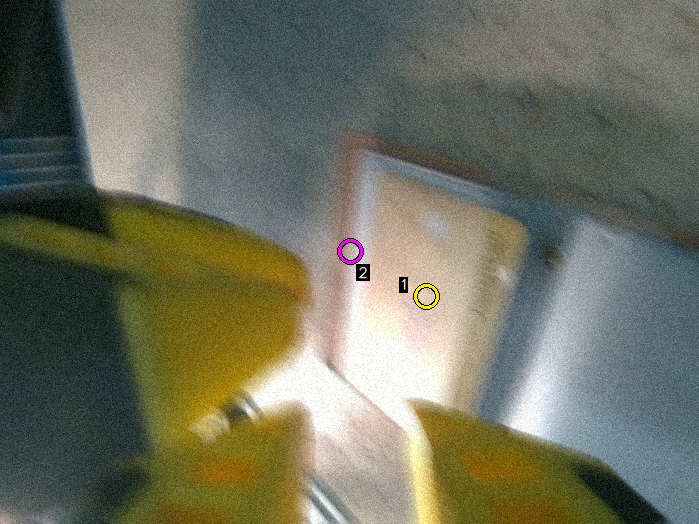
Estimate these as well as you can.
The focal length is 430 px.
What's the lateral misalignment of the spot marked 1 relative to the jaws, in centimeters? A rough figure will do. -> 2 cm right
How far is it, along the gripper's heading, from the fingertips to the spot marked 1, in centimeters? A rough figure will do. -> 5 cm
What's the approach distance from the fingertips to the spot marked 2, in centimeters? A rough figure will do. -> 8 cm
